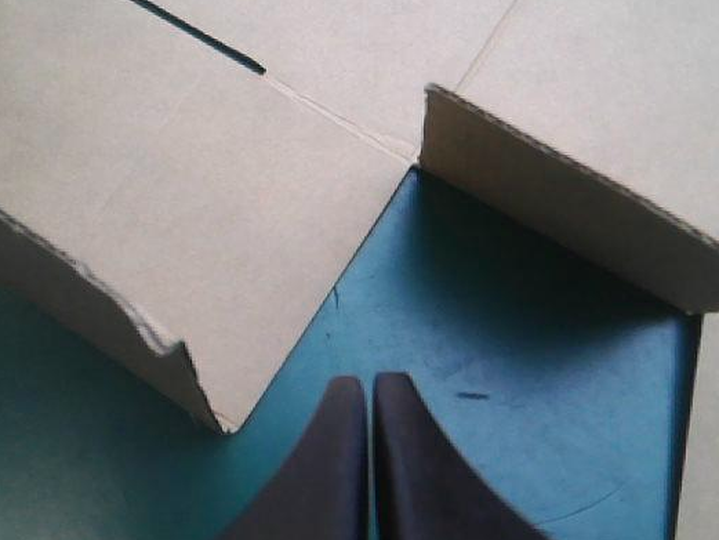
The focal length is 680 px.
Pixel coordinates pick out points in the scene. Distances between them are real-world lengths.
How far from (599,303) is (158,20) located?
17.9cm

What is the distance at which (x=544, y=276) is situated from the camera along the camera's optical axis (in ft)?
0.734

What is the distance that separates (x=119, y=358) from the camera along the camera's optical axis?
0.195 meters

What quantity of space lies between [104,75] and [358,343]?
0.125m

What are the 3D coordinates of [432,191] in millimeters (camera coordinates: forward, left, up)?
(229, -25, 27)

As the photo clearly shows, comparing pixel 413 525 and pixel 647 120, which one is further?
pixel 647 120

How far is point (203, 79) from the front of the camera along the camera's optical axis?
233 mm

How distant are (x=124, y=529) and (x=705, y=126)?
23.0 cm

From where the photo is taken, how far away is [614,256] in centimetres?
21.5

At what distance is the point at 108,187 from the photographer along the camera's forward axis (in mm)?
220

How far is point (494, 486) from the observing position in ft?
0.669

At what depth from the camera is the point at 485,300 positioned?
22.0cm

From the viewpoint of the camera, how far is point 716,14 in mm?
257

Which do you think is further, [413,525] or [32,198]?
[32,198]

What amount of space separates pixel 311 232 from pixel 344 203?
0.015 m

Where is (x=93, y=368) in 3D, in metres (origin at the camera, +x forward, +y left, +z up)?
(0.204, 0.079, -0.029)

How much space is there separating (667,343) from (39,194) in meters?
0.205

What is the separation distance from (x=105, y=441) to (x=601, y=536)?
145mm

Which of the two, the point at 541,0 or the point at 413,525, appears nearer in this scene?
the point at 413,525

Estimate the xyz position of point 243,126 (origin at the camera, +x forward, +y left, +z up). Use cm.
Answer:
(23.0, 3.9, 4.9)

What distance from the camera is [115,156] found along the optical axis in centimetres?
22.3
